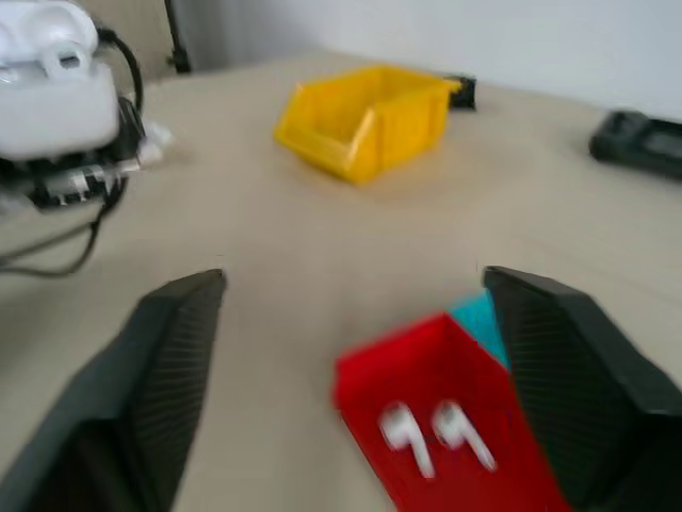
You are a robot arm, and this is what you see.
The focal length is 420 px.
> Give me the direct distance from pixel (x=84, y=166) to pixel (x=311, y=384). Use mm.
163
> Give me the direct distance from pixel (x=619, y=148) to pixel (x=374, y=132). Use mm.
287
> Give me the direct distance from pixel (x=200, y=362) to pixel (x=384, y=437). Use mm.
162
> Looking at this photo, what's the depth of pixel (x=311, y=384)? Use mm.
243
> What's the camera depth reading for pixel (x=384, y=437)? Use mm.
215
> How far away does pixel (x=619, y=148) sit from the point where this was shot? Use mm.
471
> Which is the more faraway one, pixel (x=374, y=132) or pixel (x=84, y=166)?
pixel (x=374, y=132)
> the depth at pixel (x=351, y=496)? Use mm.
195
